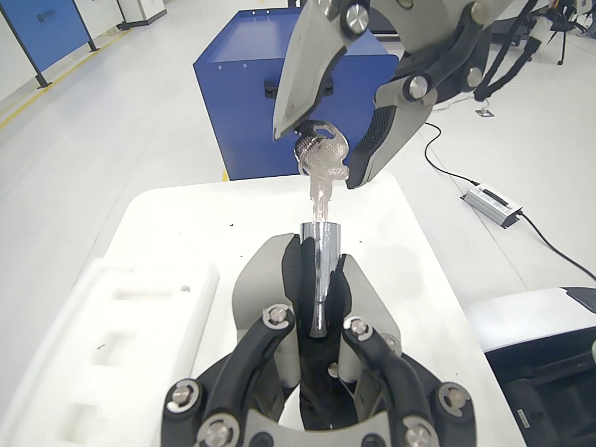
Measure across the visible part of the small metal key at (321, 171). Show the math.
Actual size ≈ 2.2 cm
Edges: (299, 171), (348, 171)
Size in pixels = 348 - 299 = 49 px
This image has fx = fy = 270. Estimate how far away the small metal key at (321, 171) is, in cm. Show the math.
Depth = focal length × actual size / size in pixels = 270 × 2.2 / 49 = 12.1 cm
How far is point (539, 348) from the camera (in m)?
0.630
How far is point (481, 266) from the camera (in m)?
1.197
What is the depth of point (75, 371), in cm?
31.7
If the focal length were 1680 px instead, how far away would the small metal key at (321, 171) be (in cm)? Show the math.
Depth = focal length × actual size / size in pixels = 1680 × 2.2 / 49 = 75.4 cm
